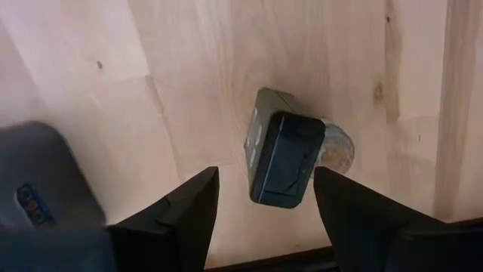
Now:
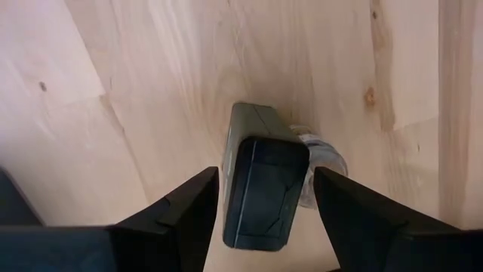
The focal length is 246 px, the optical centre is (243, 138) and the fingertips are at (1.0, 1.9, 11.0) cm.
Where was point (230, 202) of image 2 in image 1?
[259, 164]
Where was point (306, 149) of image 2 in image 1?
[323, 125]
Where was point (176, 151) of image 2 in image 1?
[206, 128]
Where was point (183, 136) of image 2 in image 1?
[213, 115]
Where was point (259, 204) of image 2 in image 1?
[282, 166]
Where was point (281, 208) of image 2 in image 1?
[299, 172]
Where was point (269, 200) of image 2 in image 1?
[290, 164]
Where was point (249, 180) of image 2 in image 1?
[276, 146]
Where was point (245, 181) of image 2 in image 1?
[273, 147]
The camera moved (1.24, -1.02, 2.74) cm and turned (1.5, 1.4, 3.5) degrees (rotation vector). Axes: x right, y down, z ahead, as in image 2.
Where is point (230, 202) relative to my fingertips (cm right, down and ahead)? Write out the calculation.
Match in image 1: (259, 164)
Lens distortion: small
With the camera's turn undone = (259, 164) rotated by (-1.5, -1.4, -3.5) degrees = (255, 170)
Disparity in y = 170 − 202 = -32 px
Pixels from centre = 170 − 138 = 32 px
Depth = (focal length × move down − pixels from centre × move ahead) ÷ disparity = (246 × (-1.02) − 32 × 2.74) ÷ (-32) = (-250.92 − 87.68) ÷ (-32) = -338.6 ÷ (-32) = 10.6 cm
Right of the camera = (x − centre x) × depth ÷ focal length = (230 − 243) × 10.6 ÷ 246 = -0.6 cm
Down from the camera = (y − centre y) × depth ÷ focal length = (202 − 138) × 10.6 ÷ 246 = 2.8 cm
Offset = (right, down, depth) − fingertips = (-0.6, 2.8, 10.6) − (1.0, 1.9, 11.0) = (-1.6, 0.9, -0.4) cm
If I closed now, would that point be between the fingertips? yes
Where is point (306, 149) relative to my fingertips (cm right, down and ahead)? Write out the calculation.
Match in image 1: (323, 125)
Lens distortion: small
With the camera's turn undone = (323, 125) rotated by (-1.5, -1.4, -3.5) degrees = (316, 127)
Disparity in y = 127 − 149 = -22 px
Pixels from centre = 127 − 138 = -11 px
Depth = (focal length × move down − pixels from centre × move ahead) ÷ disparity = (246 × (-1.02) − (-11) × 2.74) ÷ (-22) = (-250.92 − (-30.14)) ÷ (-22) = -220.78 ÷ (-22) = 10.0 cm
Right of the camera = (x − centre x) × depth ÷ focal length = (306 − 243) × 10.0 ÷ 246 = 2.6 cm
Down from the camera = (y − centre y) × depth ÷ focal length = (149 − 138) × 10.0 ÷ 246 = 0.4 cm
Offset = (right, down, depth) − fingertips = (2.6, 0.4, 10.0) − (1.0, 1.9, 11.0) = (1.6, -1.5, -1.0) cm
If I closed now, would that point be between the fingertips? maybe
